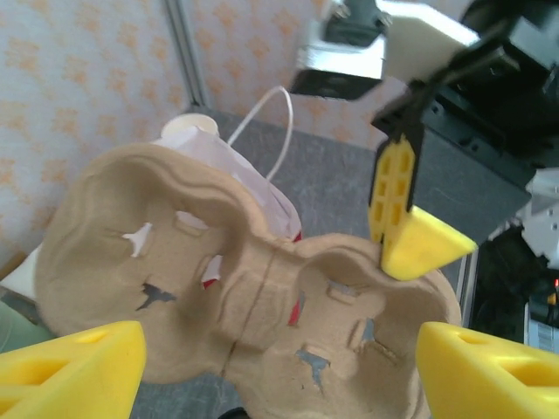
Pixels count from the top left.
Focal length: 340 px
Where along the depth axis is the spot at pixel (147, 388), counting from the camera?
roughly 488 mm

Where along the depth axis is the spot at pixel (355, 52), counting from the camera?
roughly 149 mm

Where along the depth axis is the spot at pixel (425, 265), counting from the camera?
roughly 158 mm

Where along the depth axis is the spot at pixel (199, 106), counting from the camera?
roughly 943 mm

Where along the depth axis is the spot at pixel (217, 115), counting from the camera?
roughly 880 mm

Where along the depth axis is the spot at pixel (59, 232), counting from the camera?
roughly 169 mm

